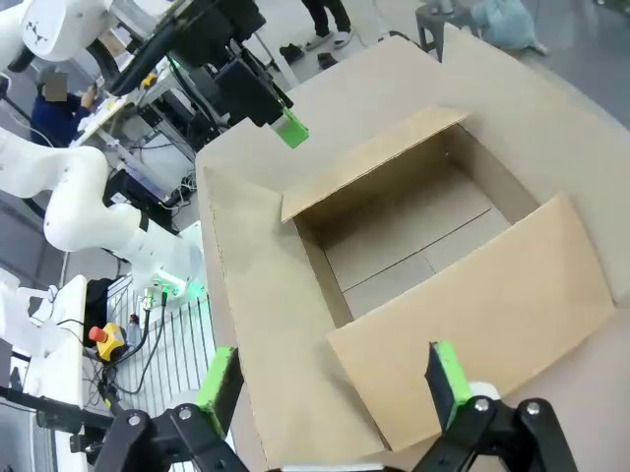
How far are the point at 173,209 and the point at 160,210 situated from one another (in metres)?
0.112

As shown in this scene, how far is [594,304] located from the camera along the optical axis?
0.242m

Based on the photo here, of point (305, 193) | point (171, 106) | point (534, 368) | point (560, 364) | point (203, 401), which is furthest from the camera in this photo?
point (171, 106)

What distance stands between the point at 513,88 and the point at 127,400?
855 millimetres

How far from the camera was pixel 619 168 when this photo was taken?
19.9 centimetres

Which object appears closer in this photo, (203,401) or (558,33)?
(203,401)

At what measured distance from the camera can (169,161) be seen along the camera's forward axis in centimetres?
207.0

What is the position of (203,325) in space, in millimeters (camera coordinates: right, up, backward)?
(-215, -153, -643)

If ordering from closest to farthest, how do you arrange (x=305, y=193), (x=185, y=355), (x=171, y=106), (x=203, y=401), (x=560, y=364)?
(x=203, y=401)
(x=560, y=364)
(x=305, y=193)
(x=185, y=355)
(x=171, y=106)

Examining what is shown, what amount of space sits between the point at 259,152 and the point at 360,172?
0.458 m

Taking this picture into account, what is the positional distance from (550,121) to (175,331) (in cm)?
70.1

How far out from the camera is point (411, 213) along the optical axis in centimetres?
51.2

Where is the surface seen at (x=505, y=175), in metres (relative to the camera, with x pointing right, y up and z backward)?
(0.221, 0.082, -0.370)

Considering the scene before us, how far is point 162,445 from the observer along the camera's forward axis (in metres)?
0.088

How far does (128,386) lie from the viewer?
26.15 inches

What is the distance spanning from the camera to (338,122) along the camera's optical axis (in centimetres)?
69.7

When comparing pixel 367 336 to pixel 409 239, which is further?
pixel 409 239

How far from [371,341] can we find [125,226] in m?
0.557

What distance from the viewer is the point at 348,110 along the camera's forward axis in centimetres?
70.2

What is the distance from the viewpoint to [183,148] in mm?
2010

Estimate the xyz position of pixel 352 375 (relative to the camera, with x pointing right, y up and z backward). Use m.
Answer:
(0.032, -0.111, -0.291)

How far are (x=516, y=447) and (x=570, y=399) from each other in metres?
0.326

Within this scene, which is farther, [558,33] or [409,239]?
[558,33]
